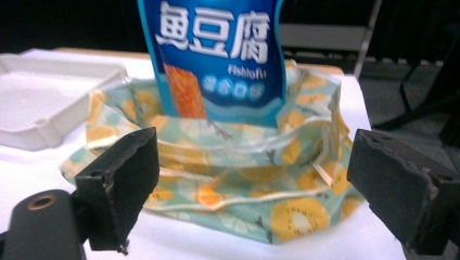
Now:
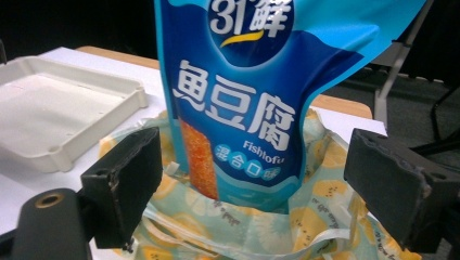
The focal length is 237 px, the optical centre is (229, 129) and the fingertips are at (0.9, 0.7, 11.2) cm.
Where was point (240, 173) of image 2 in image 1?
[228, 100]
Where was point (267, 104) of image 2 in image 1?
[244, 24]
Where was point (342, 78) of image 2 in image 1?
out of view
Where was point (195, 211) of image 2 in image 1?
[190, 134]
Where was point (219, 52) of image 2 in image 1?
out of view
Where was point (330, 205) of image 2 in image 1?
[312, 106]
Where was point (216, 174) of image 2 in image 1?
[206, 110]
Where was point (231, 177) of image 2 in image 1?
[220, 107]
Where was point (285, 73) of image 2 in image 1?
out of view
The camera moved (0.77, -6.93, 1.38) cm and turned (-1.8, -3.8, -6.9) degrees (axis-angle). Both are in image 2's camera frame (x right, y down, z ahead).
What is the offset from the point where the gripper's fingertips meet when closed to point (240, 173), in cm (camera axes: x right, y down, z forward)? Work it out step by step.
In image 1: (228, 100)
Lens distortion: small
Without the rotation = (228, 100) rotated by (1.8, 3.8, 6.9) degrees = (248, 93)
Disparity in y = 93 - 173 = -80 px
Pixels from centre = 93 - 129 = -36 px
Depth = (focal length · move down - pixels from centre · move ahead) / disparity = (237 · (-6.93) - (-36) · 1.38) / (-80) = (-1642.41 - (-49.68)) / (-80) = -1592.73 / (-80) = 19.9 cm
Right of the camera = (x - centre x) · depth / focal length = (240 - 229) · 19.9 / 237 = 0.9 cm
Down from the camera = (y - centre y) · depth / focal length = (173 - 129) · 19.9 / 237 = 3.7 cm
Offset = (right, down, depth) - fingertips = (0.9, 3.7, 19.9) - (0.9, 0.7, 11.2) = (0.0, 3.0, 8.7) cm
If I closed now, would that point be between the fingertips? no
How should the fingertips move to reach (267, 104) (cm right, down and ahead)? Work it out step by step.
In image 1: (244, 24)
Lens distortion: small
Without the rotation = (244, 24) rotated by (1.8, 3.8, 6.9) degrees = (273, 18)
Disparity in y = 18 - 104 = -86 px
Pixels from centre = 18 - 129 = -111 px
Depth = (focal length · move down - pixels from centre · move ahead) / disparity = (237 · (-6.93) - (-111) · 1.38) / (-86) = (-1642.41 - (-153.18)) / (-86) = -1489.23 / (-86) = 17.3 cm
Right of the camera = (x - centre x) · depth / focal length = (267 - 229) · 17.3 / 237 = 2.8 cm
Down from the camera = (y - centre y) · depth / focal length = (104 - 129) · 17.3 / 237 = -1.8 cm
Offset = (right, down, depth) - fingertips = (2.8, -1.8, 17.3) - (0.9, 0.7, 11.2) = (1.9, -2.5, 6.1) cm
If I closed now, would that point be between the fingertips? no
